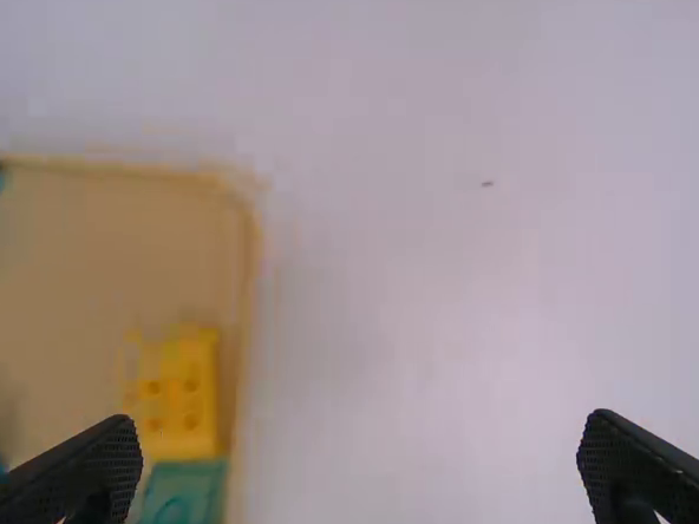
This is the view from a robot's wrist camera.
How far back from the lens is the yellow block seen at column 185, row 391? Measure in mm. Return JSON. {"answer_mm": 213}
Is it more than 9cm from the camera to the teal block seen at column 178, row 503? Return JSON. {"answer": true}
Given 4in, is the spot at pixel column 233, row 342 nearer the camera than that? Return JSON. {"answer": false}
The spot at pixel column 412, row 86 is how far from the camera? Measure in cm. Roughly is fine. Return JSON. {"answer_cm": 25}
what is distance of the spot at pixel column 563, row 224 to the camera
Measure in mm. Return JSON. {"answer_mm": 256}
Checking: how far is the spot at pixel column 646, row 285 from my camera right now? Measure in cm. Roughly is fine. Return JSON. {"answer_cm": 26}
